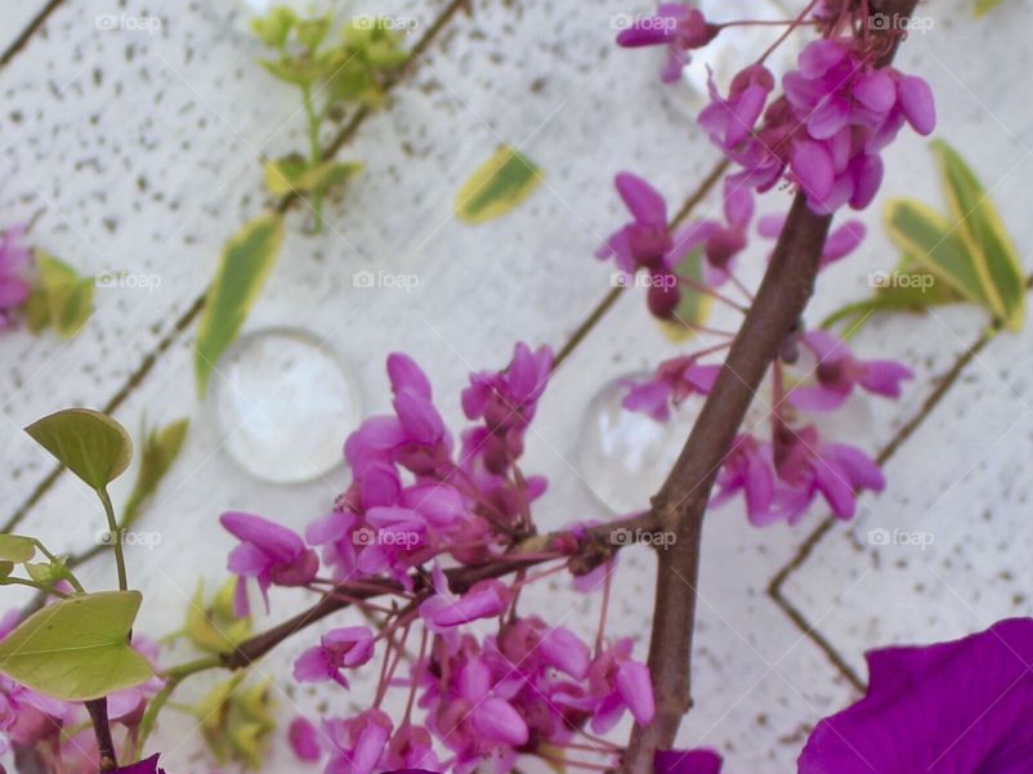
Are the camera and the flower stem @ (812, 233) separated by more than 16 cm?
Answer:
Yes
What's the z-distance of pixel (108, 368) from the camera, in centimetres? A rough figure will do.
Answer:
Maybe 34 cm.
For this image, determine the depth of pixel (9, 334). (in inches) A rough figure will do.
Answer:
Estimated at 13 in.
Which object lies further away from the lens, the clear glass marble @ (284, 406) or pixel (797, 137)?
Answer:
The clear glass marble @ (284, 406) is deeper.
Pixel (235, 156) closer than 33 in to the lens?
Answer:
Yes
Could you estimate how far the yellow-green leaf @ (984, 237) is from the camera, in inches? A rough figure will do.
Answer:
Roughly 13 in from the viewpoint.
